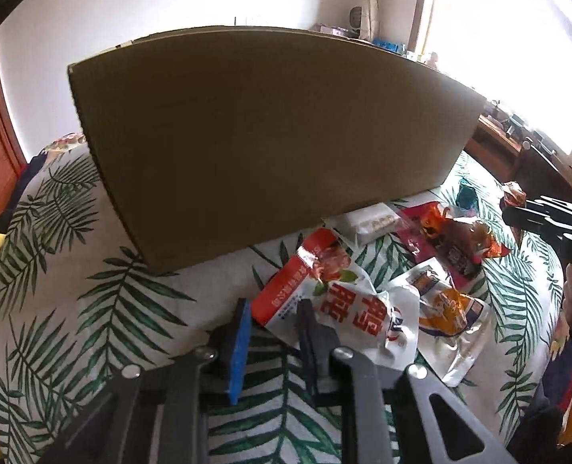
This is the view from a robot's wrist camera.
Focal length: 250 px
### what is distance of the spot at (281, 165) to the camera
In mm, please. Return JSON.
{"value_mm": 115}

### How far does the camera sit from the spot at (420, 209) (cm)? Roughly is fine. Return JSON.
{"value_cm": 19}

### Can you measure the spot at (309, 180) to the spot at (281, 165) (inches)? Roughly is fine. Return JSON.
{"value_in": 1}

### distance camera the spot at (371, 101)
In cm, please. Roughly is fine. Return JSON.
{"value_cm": 11}

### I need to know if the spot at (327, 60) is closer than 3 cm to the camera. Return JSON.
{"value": false}

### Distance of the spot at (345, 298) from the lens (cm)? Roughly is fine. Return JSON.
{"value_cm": 11}

